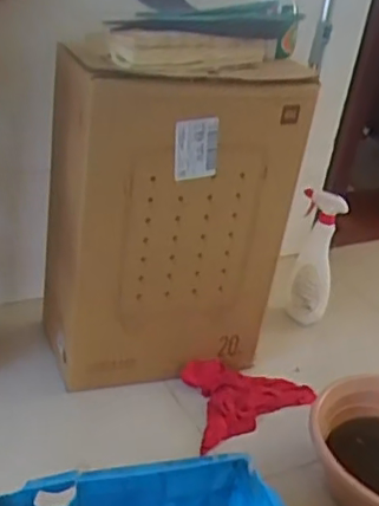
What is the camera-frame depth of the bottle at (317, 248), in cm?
149.0
